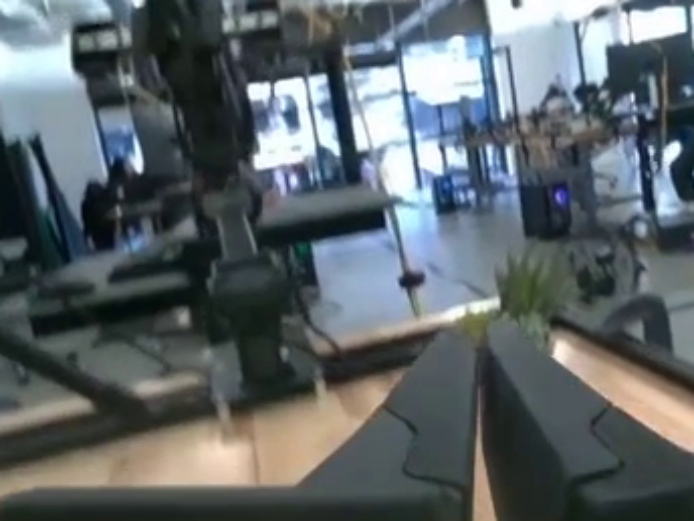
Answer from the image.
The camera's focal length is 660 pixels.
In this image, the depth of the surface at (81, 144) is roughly 5.16m.
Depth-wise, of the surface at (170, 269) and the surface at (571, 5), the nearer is the surface at (170, 269).
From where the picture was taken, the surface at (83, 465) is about 0.68m away.
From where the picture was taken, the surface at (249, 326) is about 0.75m away.
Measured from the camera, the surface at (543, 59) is 5.36m away.
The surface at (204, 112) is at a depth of 0.64m.
